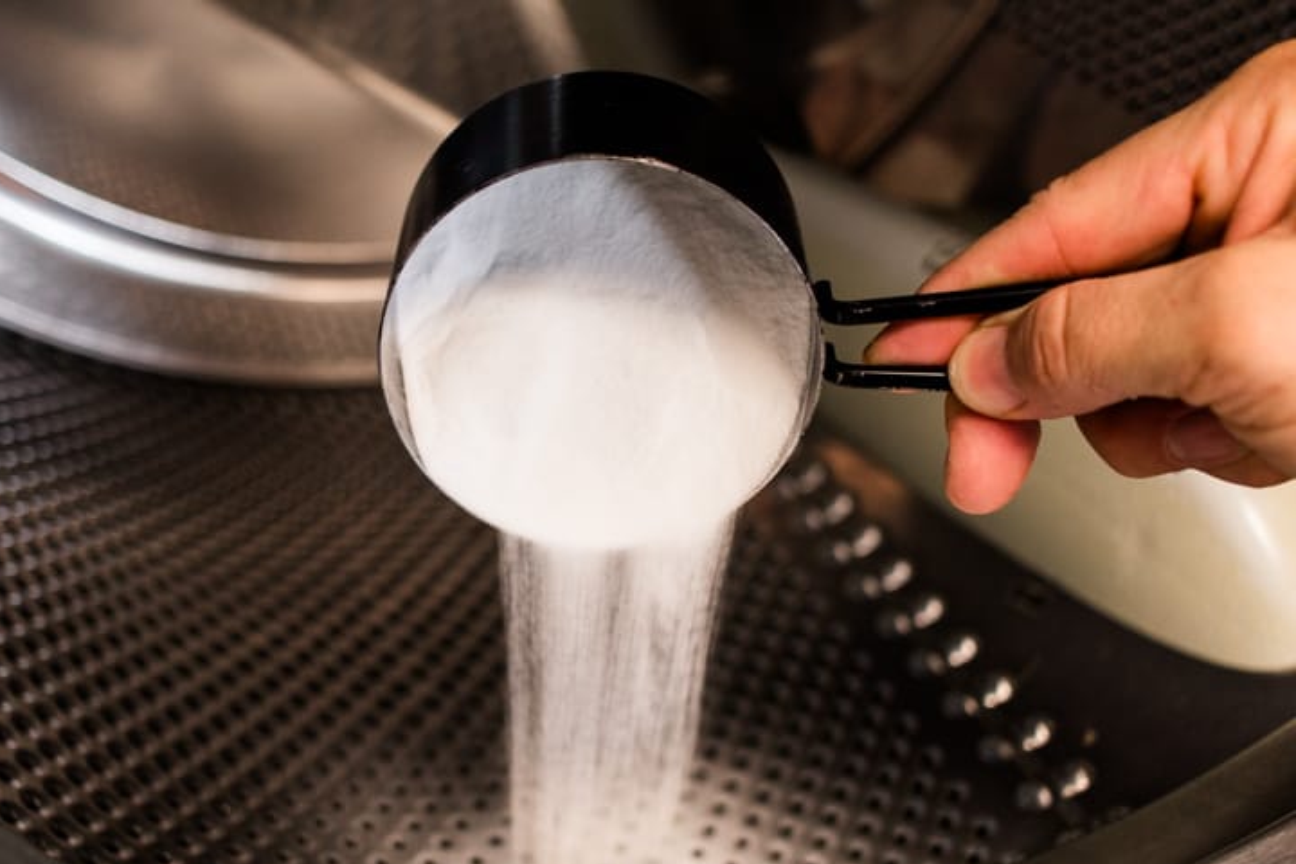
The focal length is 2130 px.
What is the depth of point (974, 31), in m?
0.500
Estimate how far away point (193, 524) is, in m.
0.497
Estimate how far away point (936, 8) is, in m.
0.502
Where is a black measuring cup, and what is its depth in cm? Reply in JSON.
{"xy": [683, 197], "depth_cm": 37.4}
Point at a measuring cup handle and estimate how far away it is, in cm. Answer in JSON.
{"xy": [909, 314], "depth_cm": 36.3}
